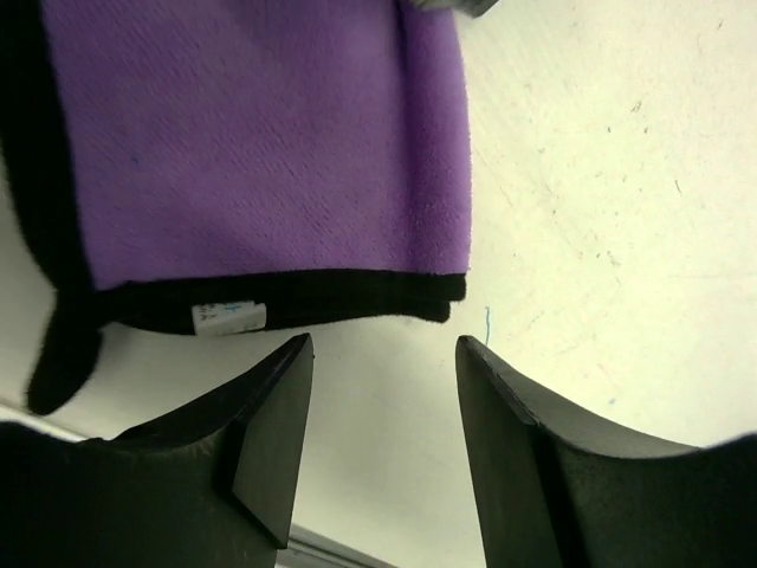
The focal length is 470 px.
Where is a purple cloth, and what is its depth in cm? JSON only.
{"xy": [253, 136], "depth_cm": 14.0}
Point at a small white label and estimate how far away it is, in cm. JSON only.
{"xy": [214, 320], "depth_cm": 15.5}
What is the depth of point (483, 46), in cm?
18.4
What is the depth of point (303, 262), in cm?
16.1
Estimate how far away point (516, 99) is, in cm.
19.8
